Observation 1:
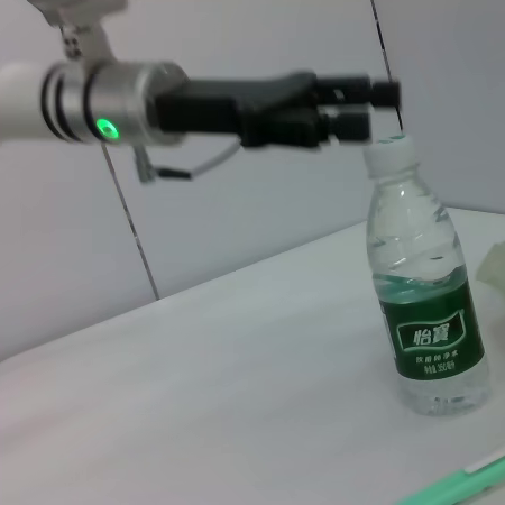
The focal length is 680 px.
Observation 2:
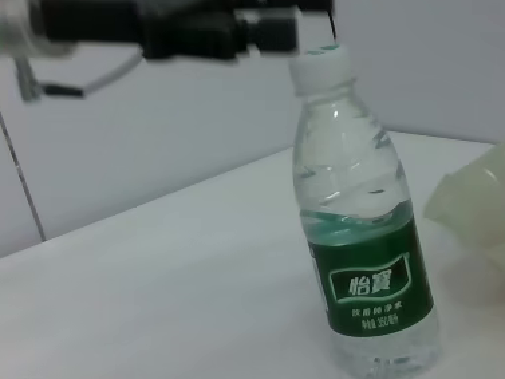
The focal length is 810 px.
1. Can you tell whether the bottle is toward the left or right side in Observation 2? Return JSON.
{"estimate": "right"}
